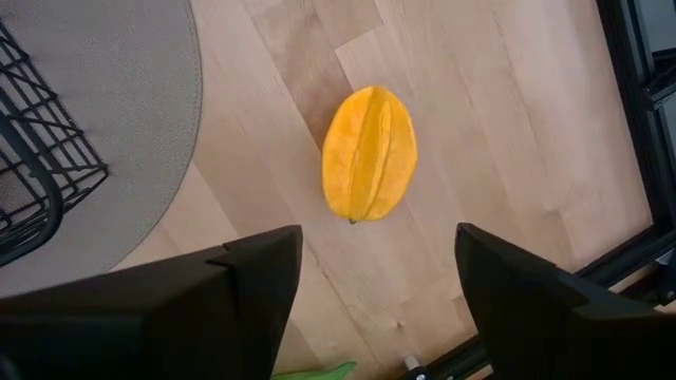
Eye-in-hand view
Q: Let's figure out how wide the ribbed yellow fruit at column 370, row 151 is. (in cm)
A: 7.0cm.
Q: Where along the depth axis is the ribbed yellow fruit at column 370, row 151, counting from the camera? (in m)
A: 0.237m.
